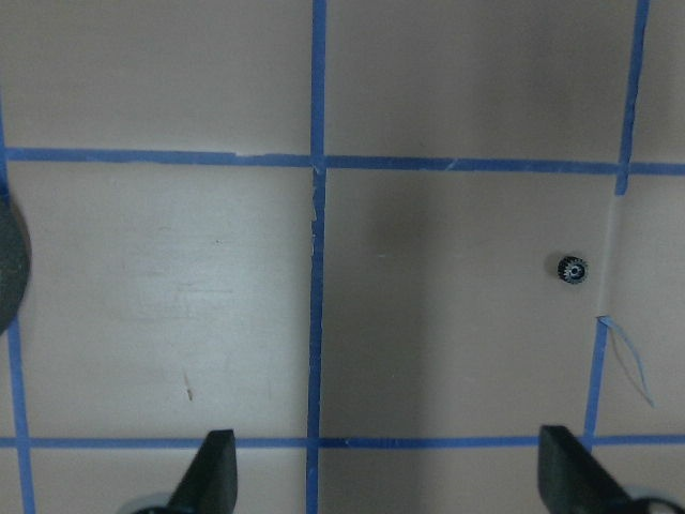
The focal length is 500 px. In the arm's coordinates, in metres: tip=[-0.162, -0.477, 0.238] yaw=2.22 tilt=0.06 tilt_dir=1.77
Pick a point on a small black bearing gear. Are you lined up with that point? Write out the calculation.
Small black bearing gear: pixel (572, 270)
Where the gripper would land: (346, 288)
Gap right in the image ≈ 0.184 m
Gap up in the image ≈ 0.011 m
Image right, in the arm's axes = (cos(yaw), sin(yaw)) = (cos(2.22), sin(2.22)) = (-0.605, 0.797)
Image up, in the arm's axes = (-sin(yaw), cos(yaw)) = (-0.797, -0.605)
Move = gap right × image right + gap up × image up = 0.184 × (-0.605, 0.797) + 0.011 × (-0.797, -0.605) = (-0.120, 0.140) m
Target = tip + move = (-0.162, -0.477) + (-0.120, 0.140) = (-0.282, -0.337) m
Distance to move = √((-0.120)² + 0.140²) = 0.184 m
Lined up (within 0.02 m)? 0.184 ≥ 0.02, so no
